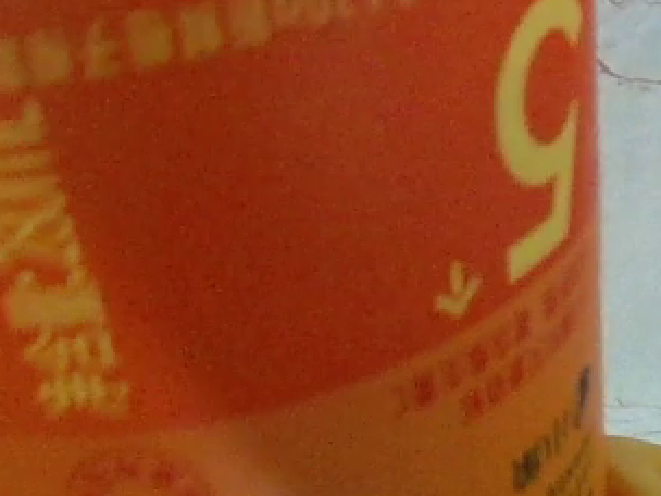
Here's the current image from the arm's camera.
Prompt: What's the camera's distance to the surface at (599, 38)?
Response: 4.5 in

Prompt: please estimate depth for the surface at (40, 286)
Response: 1.9 in

Prompt: What's the camera's distance to the surface at (275, 436)?
Response: 2.1 in

Prompt: Is the surface at (346, 218) nearer the camera than the surface at (649, 344), or is it the reverse?
Response: The surface at (346, 218)

Prompt: How far from the camera would you say the surface at (244, 151) is?
Response: 1.8 in

Prompt: What's the camera depth reading for the surface at (618, 133)?
Response: 4.7 in

Prompt: how far is it the surface at (244, 151) to the surface at (649, 344)
Response: 4.2 in

